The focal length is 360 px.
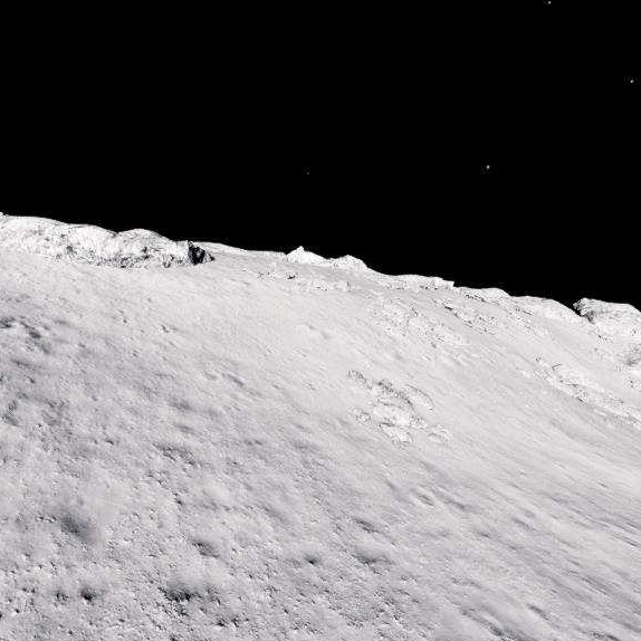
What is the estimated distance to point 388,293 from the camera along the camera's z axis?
34.7 meters

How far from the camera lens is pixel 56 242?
76.2ft

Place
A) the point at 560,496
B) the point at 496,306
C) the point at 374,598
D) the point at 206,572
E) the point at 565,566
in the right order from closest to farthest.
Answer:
1. the point at 206,572
2. the point at 374,598
3. the point at 565,566
4. the point at 560,496
5. the point at 496,306

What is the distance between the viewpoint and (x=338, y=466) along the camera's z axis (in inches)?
451

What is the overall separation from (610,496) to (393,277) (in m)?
30.8

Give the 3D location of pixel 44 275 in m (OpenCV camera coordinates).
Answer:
(-15.63, -2.55, 20.15)

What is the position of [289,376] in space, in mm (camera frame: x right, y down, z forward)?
(-1412, 2606, 16505)

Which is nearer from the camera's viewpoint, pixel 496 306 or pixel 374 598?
pixel 374 598

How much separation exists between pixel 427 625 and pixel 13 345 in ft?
47.2

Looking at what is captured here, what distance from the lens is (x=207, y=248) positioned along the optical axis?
36.7 m

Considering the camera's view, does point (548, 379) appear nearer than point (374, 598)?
No

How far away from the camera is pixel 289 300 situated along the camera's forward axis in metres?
26.2

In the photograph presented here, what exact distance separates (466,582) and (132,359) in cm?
1279

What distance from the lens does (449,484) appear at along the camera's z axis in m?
12.3

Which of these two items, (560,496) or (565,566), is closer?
(565,566)

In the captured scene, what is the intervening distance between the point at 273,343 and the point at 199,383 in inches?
241

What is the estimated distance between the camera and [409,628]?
6.88 metres

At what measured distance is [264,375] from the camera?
15.8 meters

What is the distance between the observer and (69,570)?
5964mm

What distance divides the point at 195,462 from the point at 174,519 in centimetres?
204

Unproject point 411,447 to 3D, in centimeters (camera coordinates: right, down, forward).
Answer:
(354, 493, 1395)

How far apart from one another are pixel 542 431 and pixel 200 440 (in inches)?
693

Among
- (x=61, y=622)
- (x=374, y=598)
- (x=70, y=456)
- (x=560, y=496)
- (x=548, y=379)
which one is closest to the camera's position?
(x=61, y=622)
